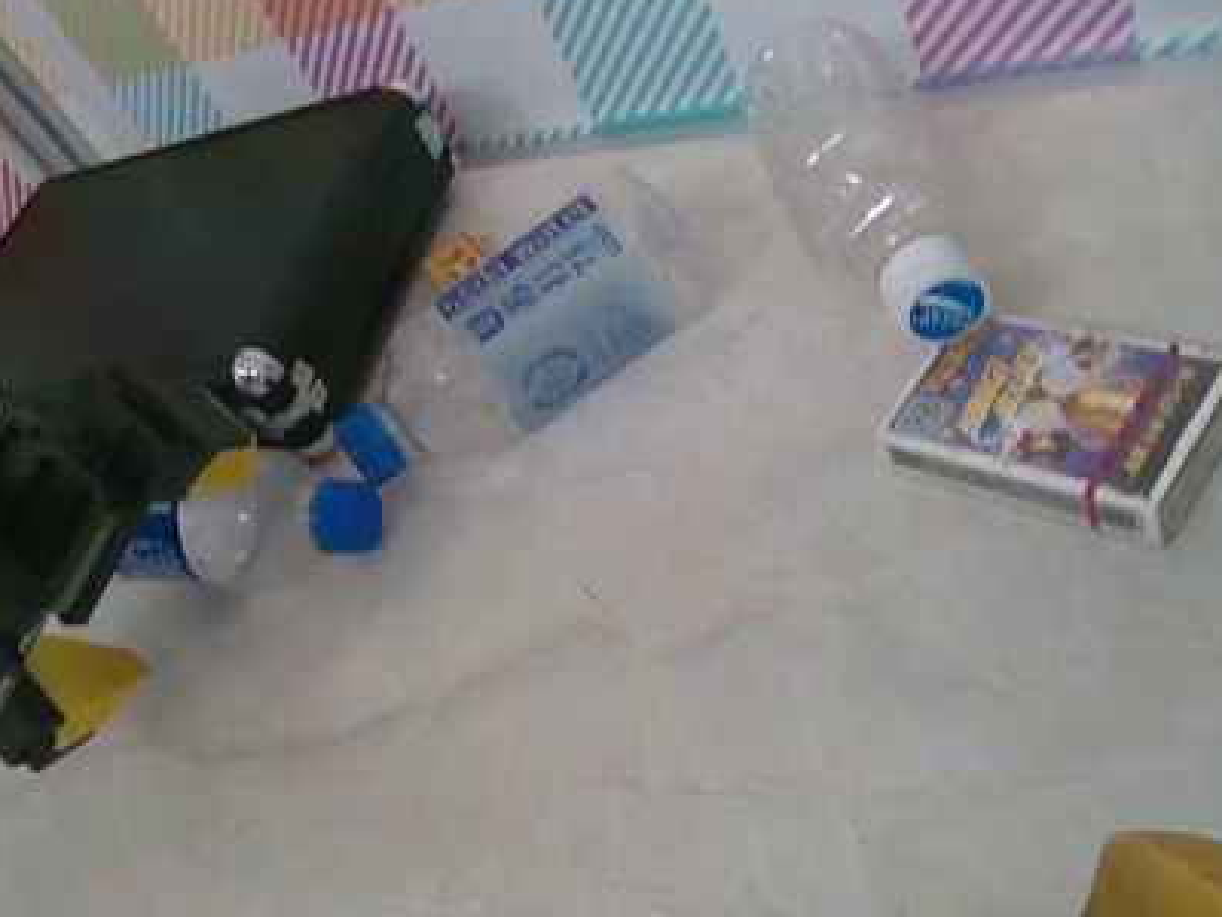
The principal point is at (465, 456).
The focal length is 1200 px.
<question>How many millimetres is the bottle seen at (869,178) from the camera along each axis? The axes are x right, y down, z forward; give signed x, y, z.</question>
<answer>(138, -95, 410)</answer>
